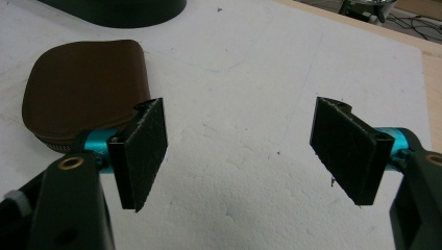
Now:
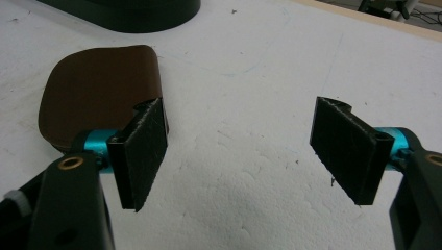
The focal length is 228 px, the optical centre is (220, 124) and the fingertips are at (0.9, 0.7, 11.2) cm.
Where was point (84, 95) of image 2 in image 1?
[70, 88]
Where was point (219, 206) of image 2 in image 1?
[205, 195]
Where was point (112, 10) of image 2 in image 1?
[96, 4]
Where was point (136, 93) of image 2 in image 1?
[124, 87]
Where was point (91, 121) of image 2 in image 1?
[77, 113]
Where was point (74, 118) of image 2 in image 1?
[60, 110]
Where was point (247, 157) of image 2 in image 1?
[231, 149]
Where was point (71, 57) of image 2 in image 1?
[54, 50]
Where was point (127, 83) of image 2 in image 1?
[114, 77]
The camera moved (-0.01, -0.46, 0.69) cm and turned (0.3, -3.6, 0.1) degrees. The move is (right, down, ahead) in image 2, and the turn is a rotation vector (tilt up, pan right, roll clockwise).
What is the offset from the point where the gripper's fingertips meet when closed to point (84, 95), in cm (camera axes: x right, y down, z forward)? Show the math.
Same point in image 1: (70, 88)
Lens distortion: small
Corrected for the turn = (70, 88) rotated by (-0.3, 3.6, -0.1) degrees = (90, 91)
Parallax in x = 90 − 84 = 6 px, too small to triangulate
Depth by eye ≈ 16.7 cm
Right of the camera = (x − centre x) × depth / focal length = (84 − 220) × 16.7 / 228 = -10.0 cm
Down from the camera = (y − centre y) × depth / focal length = (95 − 124) × 16.7 / 228 = -2.1 cm
Offset = (right, down, depth) − fingertips = (-10.0, -2.1, 16.7) − (0.9, 0.7, 11.2) = (-10.9, -2.8, 5.5) cm
Is that point where the fingertips would close? no
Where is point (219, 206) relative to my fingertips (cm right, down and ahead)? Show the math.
Same point in image 1: (205, 195)
Lens distortion: small
Corrected for the turn = (205, 195) rotated by (-0.3, 3.6, -0.1) degrees = (219, 196)
Parallax in y = 196 − 206 = -10 px
Pixels from centre = 196 − 124 = 72 px
Depth = (focal length × move down − pixels from centre × move ahead) / parallax = (228 × (-0.46) − 72 × 0.69) / (-10) = (-104.88 − 49.68) / (-10) = -154.56 / (-10) = 15.5 cm
Right of the camera = (x − centre x) × depth / focal length = (219 − 220) × 15.5 / 228 = -0.1 cm
Down from the camera = (y − centre y) × depth / focal length = (206 − 124) × 15.5 / 228 = 5.6 cm
Offset = (right, down, depth) − fingertips = (-0.1, 5.6, 15.5) − (0.9, 0.7, 11.2) = (-1.0, 4.9, 4.3) cm
Is that point where the fingertips would close? no
